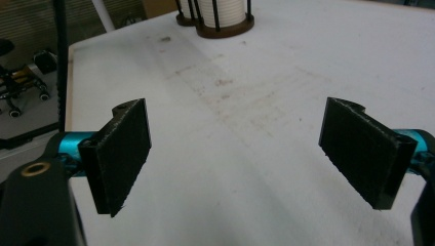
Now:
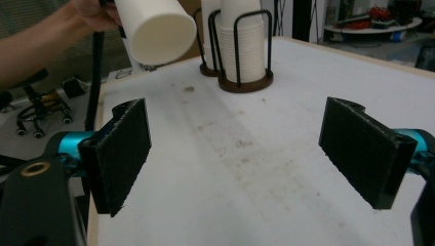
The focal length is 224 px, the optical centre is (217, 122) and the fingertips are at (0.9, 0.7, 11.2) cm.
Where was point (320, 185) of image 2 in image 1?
[303, 111]
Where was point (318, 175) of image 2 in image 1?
[300, 103]
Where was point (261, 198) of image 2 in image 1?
[241, 127]
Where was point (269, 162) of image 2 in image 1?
[250, 96]
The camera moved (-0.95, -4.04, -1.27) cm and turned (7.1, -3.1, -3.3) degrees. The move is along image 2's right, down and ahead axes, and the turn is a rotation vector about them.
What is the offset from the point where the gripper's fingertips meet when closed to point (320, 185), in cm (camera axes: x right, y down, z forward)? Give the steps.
In image 1: (303, 111)
Lens distortion: small
With the camera's turn undone = (303, 111) rotated by (-7.1, 3.1, 3.3) degrees = (317, 144)
Shift in y = 144 - 185 = -41 px
Pixels from centre = 144 - 122 = 22 px
Depth = (focal length * move down - pixels from centre * move ahead) / shift = (224 * (-4.04) - 22 * (-1.27)) / (-41) = (-904.96 - (-27.94)) / (-41) = -877.02 / (-41) = 21.4 cm
Right of the camera ~ 10.0 cm
Down from the camera ~ 6.0 cm
Offset = (right, down, depth) - fingertips = (10.0, 6.0, 21.4) - (0.9, 0.7, 11.2) = (9.1, 5.3, 10.2) cm
Between the fingers? no
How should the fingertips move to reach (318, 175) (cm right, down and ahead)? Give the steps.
In image 1: (300, 103)
Lens distortion: small
With the camera's turn undone = (300, 103) rotated by (-7.1, 3.1, 3.3) degrees = (314, 136)
Shift in y = 136 - 175 = -39 px
Pixels from centre = 136 - 122 = 14 px
Depth = (focal length * move down - pixels from centre * move ahead) / shift = (224 * (-4.04) - 14 * (-1.27)) / (-39) = (-904.96 - (-17.78)) / (-39) = -887.18 / (-39) = 22.7 cm
Right of the camera ~ 10.4 cm
Down from the camera ~ 5.4 cm
Offset = (right, down, depth) - fingertips = (10.4, 5.4, 22.7) - (0.9, 0.7, 11.2) = (9.5, 4.7, 11.5) cm
Between the fingers? no
